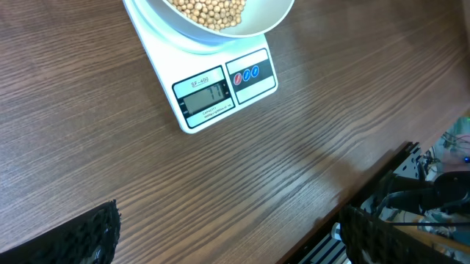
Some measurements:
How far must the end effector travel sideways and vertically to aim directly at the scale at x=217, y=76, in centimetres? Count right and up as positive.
-2.1, 0.7
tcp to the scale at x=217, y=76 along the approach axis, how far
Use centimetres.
21.4
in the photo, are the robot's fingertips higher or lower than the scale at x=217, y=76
lower
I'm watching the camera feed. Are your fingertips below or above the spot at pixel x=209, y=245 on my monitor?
above
